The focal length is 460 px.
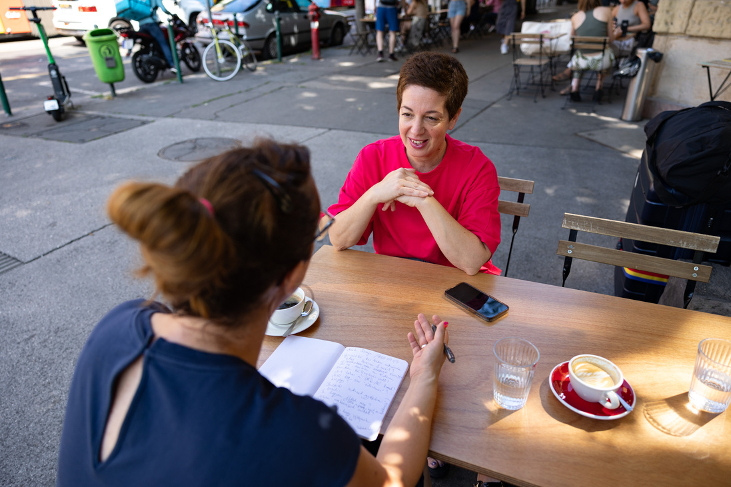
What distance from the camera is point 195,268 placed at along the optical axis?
77cm

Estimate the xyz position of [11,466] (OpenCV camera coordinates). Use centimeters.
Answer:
(-167, 105, 217)

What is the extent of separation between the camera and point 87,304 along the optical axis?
10.8 ft

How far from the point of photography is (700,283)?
9.54ft

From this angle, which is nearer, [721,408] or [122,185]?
[122,185]

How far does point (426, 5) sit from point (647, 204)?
11580 mm

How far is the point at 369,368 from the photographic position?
1.42 metres

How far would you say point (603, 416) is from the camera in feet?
4.02

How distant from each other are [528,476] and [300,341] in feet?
2.59

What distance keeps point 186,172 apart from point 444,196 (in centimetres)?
147

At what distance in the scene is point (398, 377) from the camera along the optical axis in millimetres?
1382

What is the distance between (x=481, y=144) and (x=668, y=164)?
11.2ft

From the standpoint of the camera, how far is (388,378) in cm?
138

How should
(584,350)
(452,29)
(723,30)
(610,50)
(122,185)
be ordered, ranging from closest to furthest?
(122,185) → (584,350) → (723,30) → (610,50) → (452,29)

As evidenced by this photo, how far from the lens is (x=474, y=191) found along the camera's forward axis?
2082mm

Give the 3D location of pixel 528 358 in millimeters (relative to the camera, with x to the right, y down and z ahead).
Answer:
(486, 343, 1366)

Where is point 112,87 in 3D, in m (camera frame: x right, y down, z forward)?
(-4.70, -2.90, 8.55)

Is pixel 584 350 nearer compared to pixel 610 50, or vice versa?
pixel 584 350

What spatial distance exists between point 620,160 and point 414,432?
5.36 metres

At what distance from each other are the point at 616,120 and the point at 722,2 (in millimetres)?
1772

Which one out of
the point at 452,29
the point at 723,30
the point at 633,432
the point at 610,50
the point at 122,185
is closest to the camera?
the point at 122,185

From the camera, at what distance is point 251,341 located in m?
1.01
